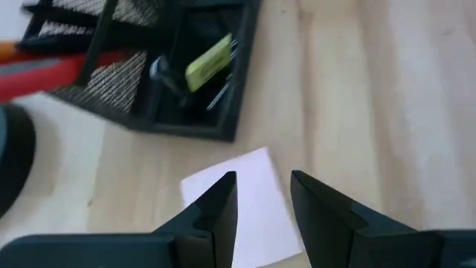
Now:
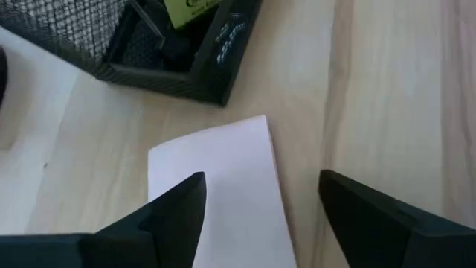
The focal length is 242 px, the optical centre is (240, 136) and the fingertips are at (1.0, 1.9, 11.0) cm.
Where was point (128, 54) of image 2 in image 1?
[162, 114]
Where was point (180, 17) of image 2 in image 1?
[196, 84]
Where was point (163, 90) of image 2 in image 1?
[185, 134]
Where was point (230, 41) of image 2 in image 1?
[232, 94]
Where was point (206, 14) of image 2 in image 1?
[212, 77]
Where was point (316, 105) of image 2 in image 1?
[297, 135]
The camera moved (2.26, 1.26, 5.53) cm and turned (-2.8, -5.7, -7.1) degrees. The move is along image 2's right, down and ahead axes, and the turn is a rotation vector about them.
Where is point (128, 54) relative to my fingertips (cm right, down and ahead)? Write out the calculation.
Match in image 1: (162, 114)
Lens distortion: small
Without the rotation = (162, 114) rotated by (2.8, 5.7, 7.1) degrees = (191, 95)
Disparity in x = 191 - 128 = 63 px
Pixels from centre = 191 - 240 = -49 px
Depth = (focal length * move right - pixels from centre * move ahead) / disparity = (242 * 2.26 - (-49) * 5.53) / 63 = (546.92 - (-270.97)) / 63 = 817.89 / 63 = 13.0 cm
Right of the camera = (x - centre x) * depth / focal length = (128 - 240) * 13.0 / 242 = -6.0 cm
Down from the camera = (y - centre y) * depth / focal length = (54 - 136) * 13.0 / 242 = -4.4 cm
From the fingertips = (right, down, depth) - fingertips = (-6.0, -4.4, 13.0) - (1.0, 1.9, 11.0) = (-7.0, -6.3, 2.0) cm
Between the fingers? no
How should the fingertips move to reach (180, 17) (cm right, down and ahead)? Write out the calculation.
Match in image 1: (196, 84)
Lens distortion: small
Without the rotation = (196, 84) rotated by (2.8, 5.7, 7.1) degrees = (228, 69)
Disparity in y = 69 - 17 = 52 px
Pixels from centre = 69 - 136 = -67 px
Depth = (focal length * move down - pixels from centre * move ahead) / disparity = (242 * 1.26 - (-67) * 5.53) / 52 = (304.92 - (-370.51)) / 52 = 675.43 / 52 = 13.0 cm
Right of the camera = (x - centre x) * depth / focal length = (180 - 240) * 13.0 / 242 = -3.2 cm
Down from the camera = (y - centre y) * depth / focal length = (17 - 136) * 13.0 / 242 = -6.4 cm
From the fingertips = (right, down, depth) - fingertips = (-3.2, -6.4, 13.0) - (1.0, 1.9, 11.0) = (-4.2, -8.3, 2.0) cm
Between the fingers? no
